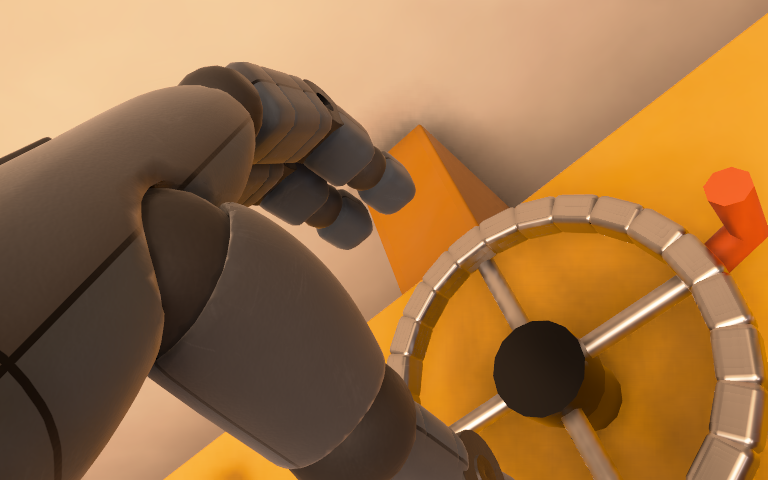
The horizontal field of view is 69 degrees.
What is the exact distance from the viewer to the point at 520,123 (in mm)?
498

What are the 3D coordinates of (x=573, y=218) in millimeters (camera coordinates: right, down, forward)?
(69, -8, 204)

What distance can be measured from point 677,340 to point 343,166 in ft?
0.47

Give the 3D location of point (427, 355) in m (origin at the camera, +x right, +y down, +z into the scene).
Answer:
(0.022, 0.058, 0.280)

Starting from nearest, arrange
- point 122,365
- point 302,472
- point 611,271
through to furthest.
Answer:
point 122,365 → point 302,472 → point 611,271

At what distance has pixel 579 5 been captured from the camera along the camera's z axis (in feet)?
1.42

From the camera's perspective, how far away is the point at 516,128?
19.73 inches

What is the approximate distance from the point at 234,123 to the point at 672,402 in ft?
0.60

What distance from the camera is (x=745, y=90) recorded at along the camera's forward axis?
0.23 m

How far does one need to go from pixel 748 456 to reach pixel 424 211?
10.74 inches

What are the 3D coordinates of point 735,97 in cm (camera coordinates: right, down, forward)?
(14.7, -6.0, 23.4)

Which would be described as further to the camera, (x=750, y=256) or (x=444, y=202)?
(x=444, y=202)

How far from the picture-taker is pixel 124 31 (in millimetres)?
355

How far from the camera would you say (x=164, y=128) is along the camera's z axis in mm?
82

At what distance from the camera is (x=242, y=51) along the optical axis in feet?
1.26

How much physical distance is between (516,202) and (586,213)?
37.6cm

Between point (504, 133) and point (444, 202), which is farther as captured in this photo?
point (504, 133)

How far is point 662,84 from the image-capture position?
1.681 ft

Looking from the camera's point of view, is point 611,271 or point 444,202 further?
point 444,202

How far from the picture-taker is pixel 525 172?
0.54 meters

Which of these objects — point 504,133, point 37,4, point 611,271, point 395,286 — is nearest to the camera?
point 611,271

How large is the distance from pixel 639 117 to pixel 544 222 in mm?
90

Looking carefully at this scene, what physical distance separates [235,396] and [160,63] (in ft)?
1.17
